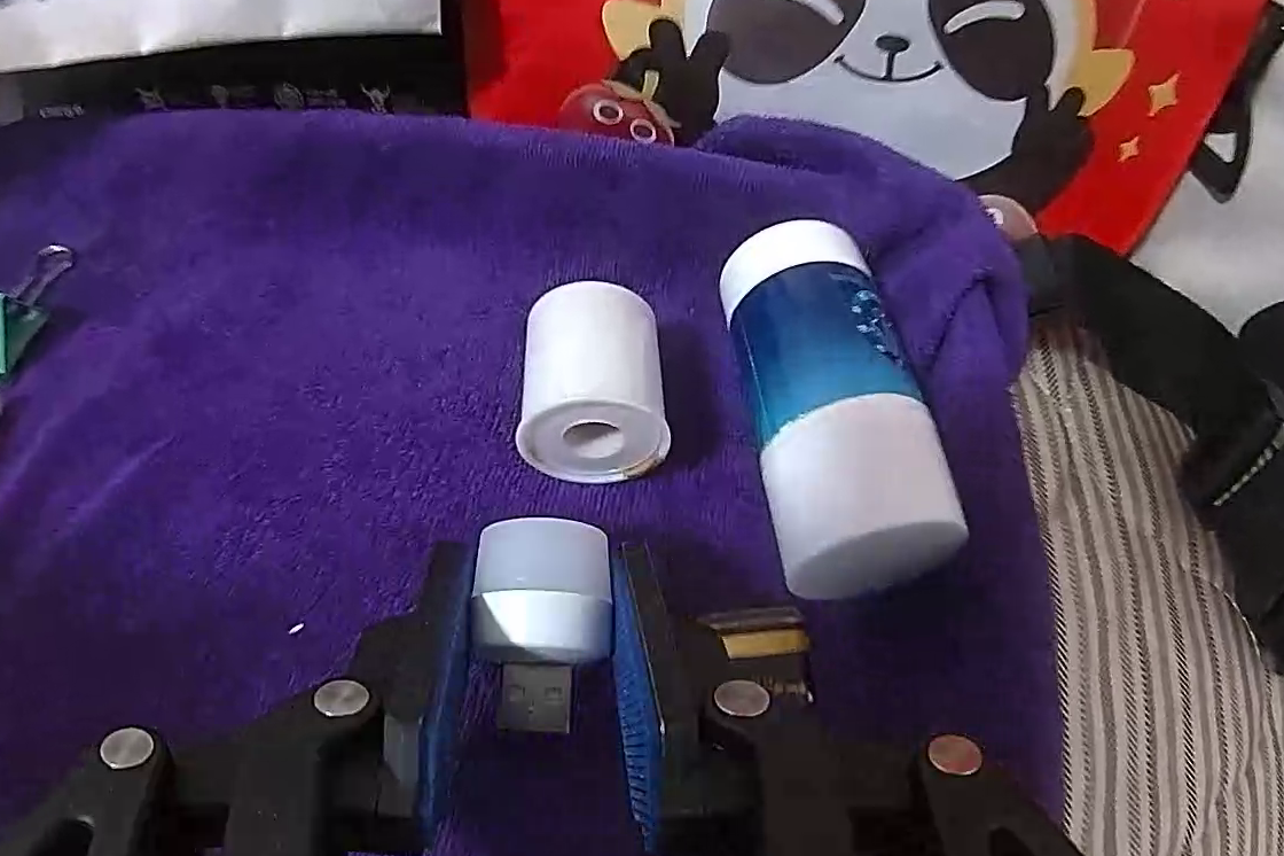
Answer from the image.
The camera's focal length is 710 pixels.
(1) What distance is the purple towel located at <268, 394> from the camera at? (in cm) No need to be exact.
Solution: 16
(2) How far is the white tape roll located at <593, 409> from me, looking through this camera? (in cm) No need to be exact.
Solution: 13
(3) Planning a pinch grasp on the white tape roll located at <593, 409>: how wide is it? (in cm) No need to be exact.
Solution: 3
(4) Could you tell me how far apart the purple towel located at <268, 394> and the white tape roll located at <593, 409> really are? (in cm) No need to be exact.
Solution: 8
